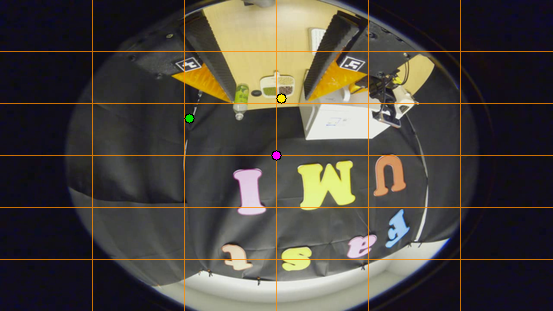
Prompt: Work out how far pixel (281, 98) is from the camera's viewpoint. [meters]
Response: 0.707

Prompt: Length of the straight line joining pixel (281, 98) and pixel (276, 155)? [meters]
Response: 0.375

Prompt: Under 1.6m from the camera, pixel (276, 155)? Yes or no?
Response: yes

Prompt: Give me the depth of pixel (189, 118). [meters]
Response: 0.843

